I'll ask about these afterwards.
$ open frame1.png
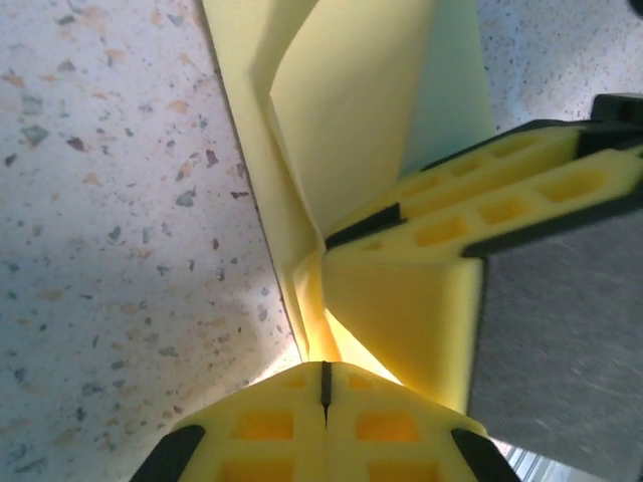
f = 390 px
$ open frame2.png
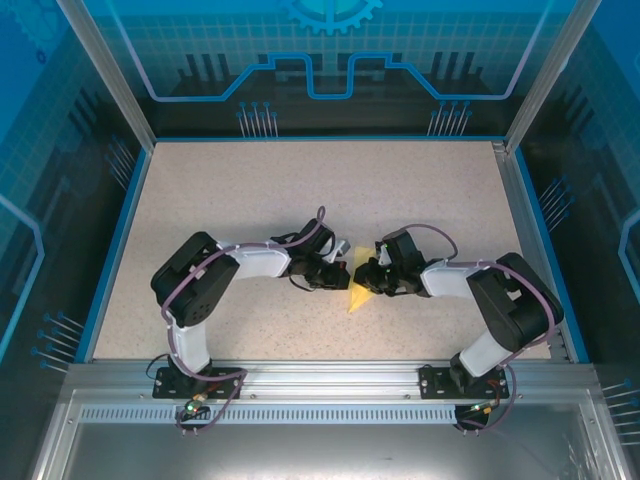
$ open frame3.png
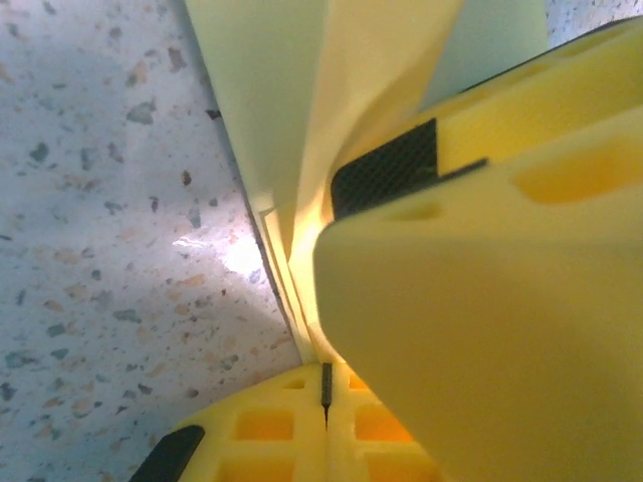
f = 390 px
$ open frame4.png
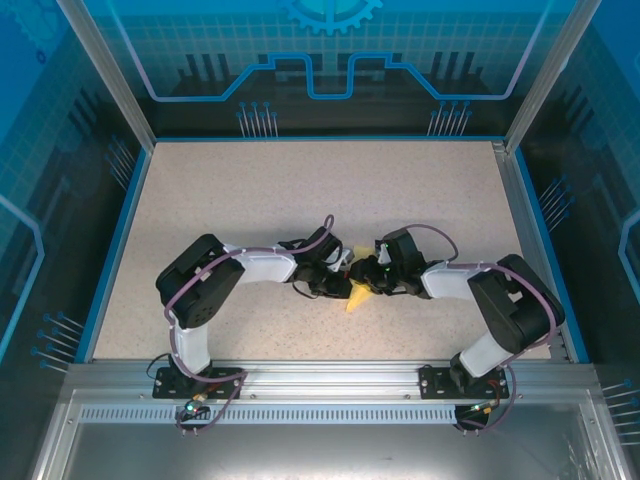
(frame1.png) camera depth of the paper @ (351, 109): 4.0in
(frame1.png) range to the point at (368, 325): 3.3in
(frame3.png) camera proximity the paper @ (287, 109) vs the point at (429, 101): the paper @ (287, 109)
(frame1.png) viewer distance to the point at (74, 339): 2.8in
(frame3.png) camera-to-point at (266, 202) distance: 2.9in
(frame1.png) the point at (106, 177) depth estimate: 2.7in
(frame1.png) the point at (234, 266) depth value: 3.5in
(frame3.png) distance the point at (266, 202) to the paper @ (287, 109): 0.7in
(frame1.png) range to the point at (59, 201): 2.6in
